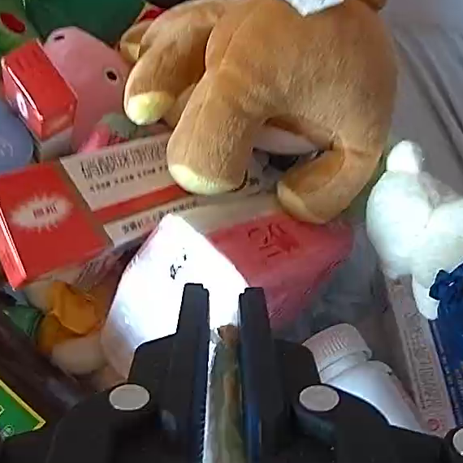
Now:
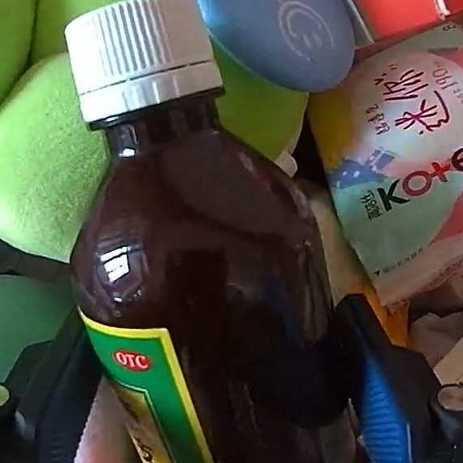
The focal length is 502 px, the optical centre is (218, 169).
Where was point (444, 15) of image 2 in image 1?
[52, 117]
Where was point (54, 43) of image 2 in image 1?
out of view
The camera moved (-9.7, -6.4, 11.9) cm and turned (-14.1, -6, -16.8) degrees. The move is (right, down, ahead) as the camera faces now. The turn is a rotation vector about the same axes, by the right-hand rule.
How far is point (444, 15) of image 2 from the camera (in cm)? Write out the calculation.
In image 1: (52, 117)
Lens distortion: too large to triangulate
Estimated depth ≈ 11.5 cm
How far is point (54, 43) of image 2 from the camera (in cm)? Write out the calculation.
In image 1: out of view, so can't triangulate
Estimated depth ≈ 12.5 cm
